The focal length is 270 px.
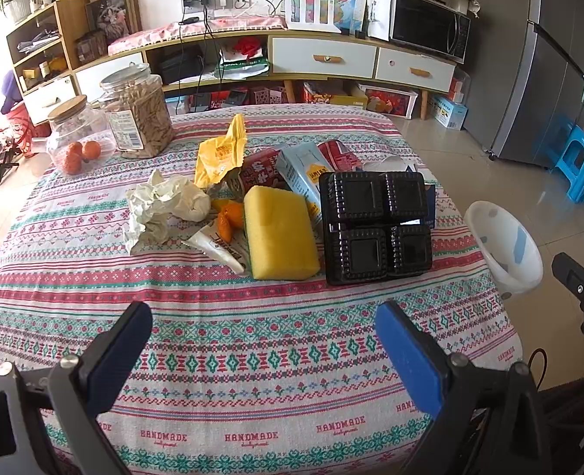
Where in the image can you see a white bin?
(505, 246)

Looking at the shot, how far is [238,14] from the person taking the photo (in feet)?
2.857

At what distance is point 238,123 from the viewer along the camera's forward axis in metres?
0.244

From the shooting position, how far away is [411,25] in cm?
81.1

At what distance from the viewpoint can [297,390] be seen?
194 mm

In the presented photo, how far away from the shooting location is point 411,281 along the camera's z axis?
270 millimetres

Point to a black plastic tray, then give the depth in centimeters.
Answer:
[377,226], 25.8 centimeters

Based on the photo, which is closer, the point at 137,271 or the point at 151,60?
the point at 137,271

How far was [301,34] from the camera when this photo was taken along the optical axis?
0.869m

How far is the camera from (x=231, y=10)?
86.5cm

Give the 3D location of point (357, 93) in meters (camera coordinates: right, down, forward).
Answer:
(0.343, -0.708, 1.163)

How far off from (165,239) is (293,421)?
22.6cm

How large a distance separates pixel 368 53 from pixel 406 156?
2.818 feet

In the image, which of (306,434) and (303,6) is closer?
(306,434)

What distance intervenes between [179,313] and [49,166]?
517 millimetres

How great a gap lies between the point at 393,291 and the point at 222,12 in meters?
1.301

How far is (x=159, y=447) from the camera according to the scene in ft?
0.468

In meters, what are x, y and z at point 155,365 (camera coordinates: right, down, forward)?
(-0.114, 0.113, 0.191)

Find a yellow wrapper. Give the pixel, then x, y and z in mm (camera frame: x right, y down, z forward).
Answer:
[221, 150], at (-80, -99, 287)

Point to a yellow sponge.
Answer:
[279,233]

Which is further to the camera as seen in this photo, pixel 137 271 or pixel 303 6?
pixel 303 6
